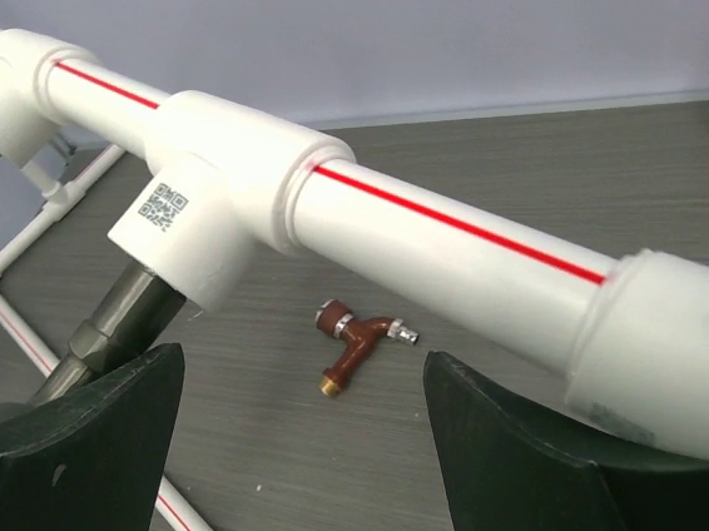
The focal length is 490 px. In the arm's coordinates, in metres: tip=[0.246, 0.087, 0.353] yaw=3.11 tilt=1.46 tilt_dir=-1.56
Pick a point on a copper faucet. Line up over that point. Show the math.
Copper faucet: at (360, 335)
Going straight down, the gripper lands at: (438, 526)
Error right in the picture ≈ -0.054 m
Error up in the picture ≈ 0.182 m
Picture right, in the arm's axes = (cos(yaw), sin(yaw)) = (cos(3.11), sin(3.11)) = (-1.000, 0.032)
Picture up, in the arm's axes = (-sin(yaw), cos(yaw)) = (-0.032, -1.000)
Move = error right × picture right + error up × picture up = -0.054 × (-1.000, 0.032) + 0.182 × (-0.032, -1.000) = (0.048, -0.184) m
Goal = tip + move = (0.246, 0.087) + (0.048, -0.184) = (0.294, -0.097) m
Distance to move = √(0.048² + (-0.184)²) = 0.190 m
Already lined up (within 0.02 m)? 0.190 ≥ 0.02, so no
